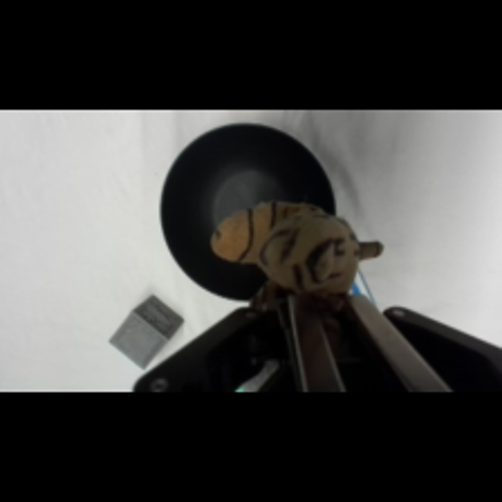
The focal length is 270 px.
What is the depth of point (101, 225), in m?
0.352
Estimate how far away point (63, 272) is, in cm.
37.4
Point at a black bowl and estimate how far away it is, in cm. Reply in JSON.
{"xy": [231, 169], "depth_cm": 31.1}
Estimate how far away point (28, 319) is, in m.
0.397
